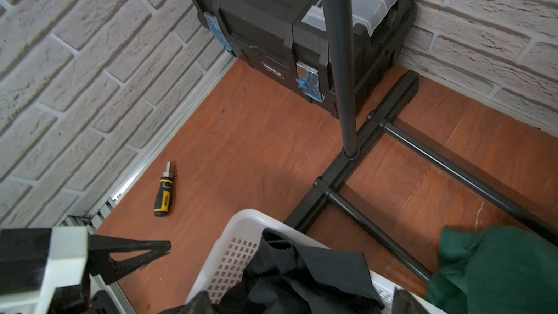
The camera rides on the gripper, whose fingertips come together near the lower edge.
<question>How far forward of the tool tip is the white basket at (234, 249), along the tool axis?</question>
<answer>~8.9 in</answer>
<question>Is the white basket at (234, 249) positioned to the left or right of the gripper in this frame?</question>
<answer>left</answer>
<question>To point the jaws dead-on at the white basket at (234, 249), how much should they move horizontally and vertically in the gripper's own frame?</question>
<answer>4.5 in left and 7.6 in down</answer>
